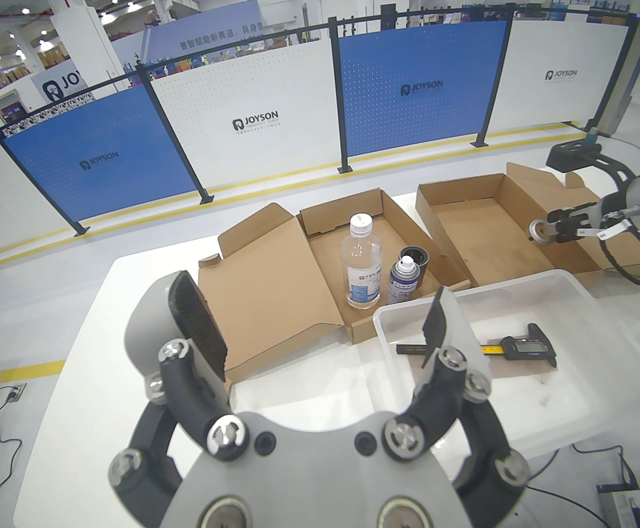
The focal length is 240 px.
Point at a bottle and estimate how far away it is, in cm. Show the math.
Location: (361, 270)
Endpoints: (341, 262), (382, 260)
Apparent size = sqrt((382 - 341)**2 + (262 - 260)**2) = 41 px
Real size ~ 6.3 cm
Depth = focal length * real size / apparent size = 240 * 6.3 / 41 = 36.9 cm
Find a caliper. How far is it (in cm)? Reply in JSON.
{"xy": [525, 347], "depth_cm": 34.5}
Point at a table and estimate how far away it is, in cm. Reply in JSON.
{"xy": [100, 325], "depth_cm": 51.8}
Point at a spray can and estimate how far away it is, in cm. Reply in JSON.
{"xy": [404, 280], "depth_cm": 36.6}
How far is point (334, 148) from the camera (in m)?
2.341
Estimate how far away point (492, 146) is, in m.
2.324
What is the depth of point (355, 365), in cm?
38.5
